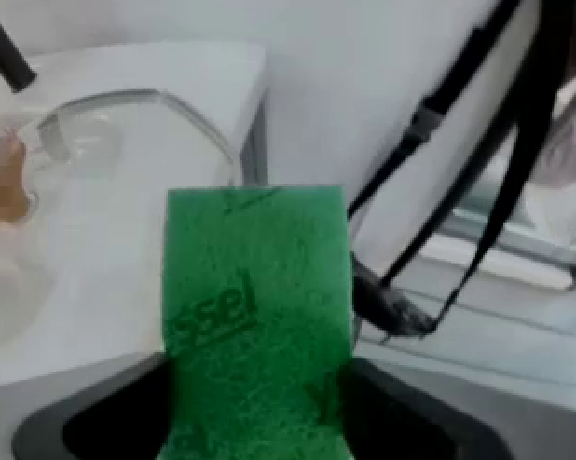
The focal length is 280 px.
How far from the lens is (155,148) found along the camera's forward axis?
8.30 inches

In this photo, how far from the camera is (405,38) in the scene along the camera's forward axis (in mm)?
212

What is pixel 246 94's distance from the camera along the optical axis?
23.3 cm

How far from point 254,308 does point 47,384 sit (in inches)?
2.85

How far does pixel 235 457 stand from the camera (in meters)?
0.094

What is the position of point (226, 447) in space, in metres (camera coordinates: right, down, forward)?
(-0.022, 0.086, 0.094)

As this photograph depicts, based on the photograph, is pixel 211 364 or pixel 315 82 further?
pixel 315 82

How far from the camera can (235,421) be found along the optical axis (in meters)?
0.097

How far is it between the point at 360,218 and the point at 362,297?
13.1 centimetres

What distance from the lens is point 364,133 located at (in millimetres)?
340

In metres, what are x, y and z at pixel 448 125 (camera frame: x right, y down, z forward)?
(0.173, -0.108, 0.270)

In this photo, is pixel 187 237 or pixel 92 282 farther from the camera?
pixel 92 282

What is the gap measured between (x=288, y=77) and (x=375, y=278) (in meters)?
0.392

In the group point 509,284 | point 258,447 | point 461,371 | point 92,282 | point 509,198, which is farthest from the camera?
point 509,284

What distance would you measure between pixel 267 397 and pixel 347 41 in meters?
0.284

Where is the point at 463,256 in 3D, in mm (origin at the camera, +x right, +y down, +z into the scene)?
(638, 99, 952)

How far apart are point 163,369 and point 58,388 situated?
0.122 feet

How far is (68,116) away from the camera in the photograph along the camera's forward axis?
0.761 ft

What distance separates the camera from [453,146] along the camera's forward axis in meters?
0.294

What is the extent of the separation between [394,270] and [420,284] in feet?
1.654

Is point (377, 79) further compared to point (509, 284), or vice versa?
point (509, 284)

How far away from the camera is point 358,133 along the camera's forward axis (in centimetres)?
34.1

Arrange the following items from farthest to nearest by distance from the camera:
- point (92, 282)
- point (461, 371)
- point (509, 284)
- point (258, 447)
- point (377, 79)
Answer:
point (509, 284) → point (461, 371) → point (377, 79) → point (92, 282) → point (258, 447)
